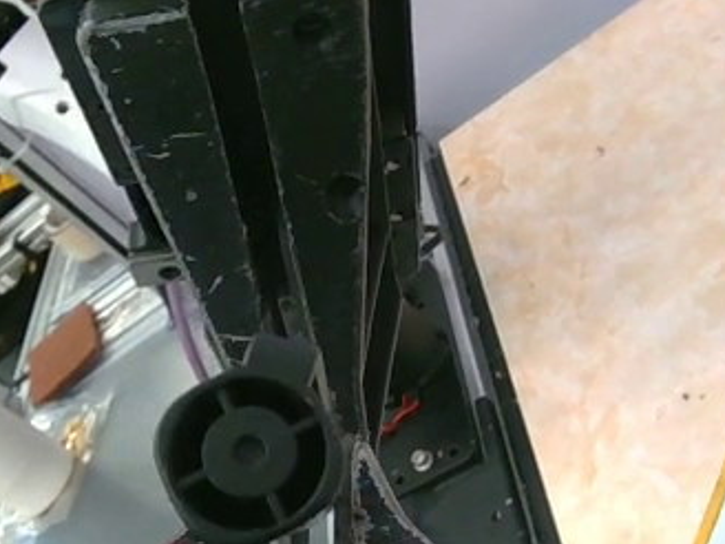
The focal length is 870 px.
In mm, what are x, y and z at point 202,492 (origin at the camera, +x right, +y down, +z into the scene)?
(-16, 22, 86)

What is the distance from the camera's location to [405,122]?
19.7 cm

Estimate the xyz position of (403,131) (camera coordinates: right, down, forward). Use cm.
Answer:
(0.9, -3.1, 19.8)

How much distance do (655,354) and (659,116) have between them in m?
0.205

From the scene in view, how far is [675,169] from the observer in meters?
0.577

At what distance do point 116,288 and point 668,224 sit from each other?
0.676 meters

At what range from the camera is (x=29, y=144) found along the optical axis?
2.564 ft

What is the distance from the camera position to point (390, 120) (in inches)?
7.67

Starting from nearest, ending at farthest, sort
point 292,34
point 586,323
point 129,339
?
point 292,34 < point 586,323 < point 129,339

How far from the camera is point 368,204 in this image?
0.184m

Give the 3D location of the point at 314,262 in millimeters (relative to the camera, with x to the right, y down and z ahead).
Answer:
(-10, -2, 179)

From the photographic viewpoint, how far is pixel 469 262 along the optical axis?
652 mm

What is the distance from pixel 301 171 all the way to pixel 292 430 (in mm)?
97

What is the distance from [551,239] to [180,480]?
54.7 cm

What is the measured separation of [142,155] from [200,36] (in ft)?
0.084

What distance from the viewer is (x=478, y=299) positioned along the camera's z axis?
24.37 inches

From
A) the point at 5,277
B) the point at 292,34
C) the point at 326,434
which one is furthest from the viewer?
the point at 5,277

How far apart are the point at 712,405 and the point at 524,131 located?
1.069ft

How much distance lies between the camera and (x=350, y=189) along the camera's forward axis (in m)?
0.179

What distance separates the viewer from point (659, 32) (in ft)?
2.239

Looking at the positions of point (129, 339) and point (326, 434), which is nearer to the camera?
point (326, 434)

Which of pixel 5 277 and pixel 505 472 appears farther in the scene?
pixel 5 277

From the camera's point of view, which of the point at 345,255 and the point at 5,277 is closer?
the point at 345,255
